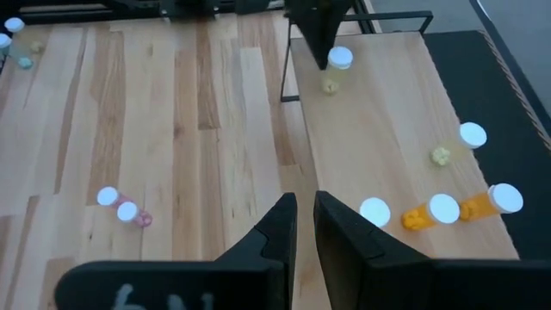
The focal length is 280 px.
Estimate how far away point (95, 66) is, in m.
0.540
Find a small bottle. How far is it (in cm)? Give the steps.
Position in the image: (339, 57)
Opposite edges: (328, 94), (344, 46)
Apparent span = √((344 - 328)² + (94 - 46)²) = 51 px
Real span ≈ 6.0 cm
Depth = focal length × real span / apparent span = 280 × 6.0 / 51 = 32.9 cm
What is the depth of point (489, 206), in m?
0.260
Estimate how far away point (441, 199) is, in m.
0.247
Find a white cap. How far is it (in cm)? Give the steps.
Position in the image: (374, 207)
Opposite edges: (363, 202), (389, 219)
Apparent span = √((389 - 363)² + (219 - 202)²) = 31 px
Real span ≈ 2.6 cm
Depth = focal length × real span / apparent span = 280 × 2.6 / 31 = 23.5 cm
